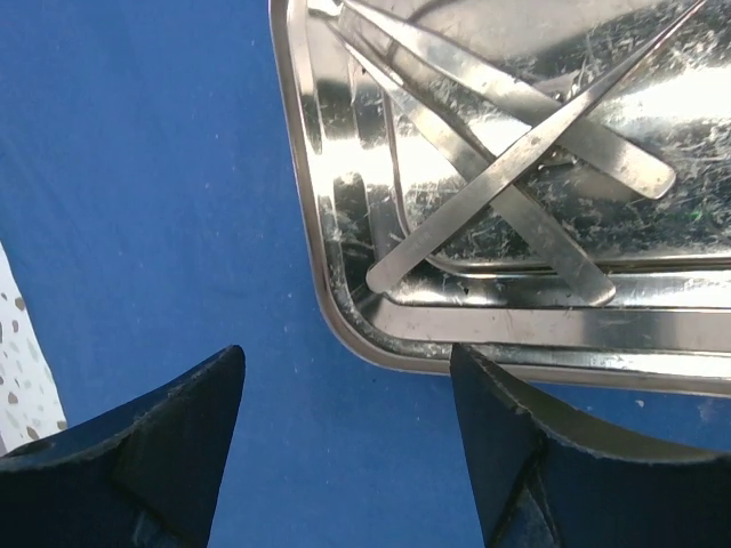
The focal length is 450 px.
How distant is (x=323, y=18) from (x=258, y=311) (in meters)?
0.128

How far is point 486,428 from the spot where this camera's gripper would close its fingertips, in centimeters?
5.6

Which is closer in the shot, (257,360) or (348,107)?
(348,107)

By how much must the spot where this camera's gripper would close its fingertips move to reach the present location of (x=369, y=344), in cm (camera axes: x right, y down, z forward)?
(0.7, 0.3, 3.8)

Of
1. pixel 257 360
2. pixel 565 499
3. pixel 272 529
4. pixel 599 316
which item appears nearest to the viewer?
pixel 565 499

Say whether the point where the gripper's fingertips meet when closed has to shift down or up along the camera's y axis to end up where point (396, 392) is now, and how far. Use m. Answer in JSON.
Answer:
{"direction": "down", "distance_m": 0.024}

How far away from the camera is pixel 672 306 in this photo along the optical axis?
0.133 metres

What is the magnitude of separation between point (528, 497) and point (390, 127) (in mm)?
127

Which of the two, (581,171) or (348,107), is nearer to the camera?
(581,171)

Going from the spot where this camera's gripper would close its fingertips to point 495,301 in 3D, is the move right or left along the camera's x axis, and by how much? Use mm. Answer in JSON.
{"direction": "right", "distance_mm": 52}

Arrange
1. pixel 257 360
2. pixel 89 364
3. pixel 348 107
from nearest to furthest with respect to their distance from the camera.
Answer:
pixel 348 107
pixel 257 360
pixel 89 364

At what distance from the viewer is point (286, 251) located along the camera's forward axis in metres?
0.198

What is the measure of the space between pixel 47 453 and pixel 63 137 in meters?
0.250

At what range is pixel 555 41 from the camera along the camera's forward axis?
0.429 feet

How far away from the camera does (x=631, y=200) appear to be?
132 mm

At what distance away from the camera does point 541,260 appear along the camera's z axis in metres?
0.149

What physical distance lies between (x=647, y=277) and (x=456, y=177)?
0.223 ft

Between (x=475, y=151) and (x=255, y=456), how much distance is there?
0.195m

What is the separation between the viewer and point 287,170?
18.6 centimetres

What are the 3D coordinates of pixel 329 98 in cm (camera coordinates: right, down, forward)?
(-1.6, -6.8, 16.8)

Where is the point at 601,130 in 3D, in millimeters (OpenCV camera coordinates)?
(68, -44, 131)

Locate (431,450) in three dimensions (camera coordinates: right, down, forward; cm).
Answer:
(2.5, 7.3, 18.8)

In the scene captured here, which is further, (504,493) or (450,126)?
(450,126)

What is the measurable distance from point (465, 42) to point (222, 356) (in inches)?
4.90

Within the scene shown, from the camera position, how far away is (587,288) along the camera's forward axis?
0.144 meters

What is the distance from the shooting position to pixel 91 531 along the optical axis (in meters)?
0.066

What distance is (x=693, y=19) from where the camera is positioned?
115 mm
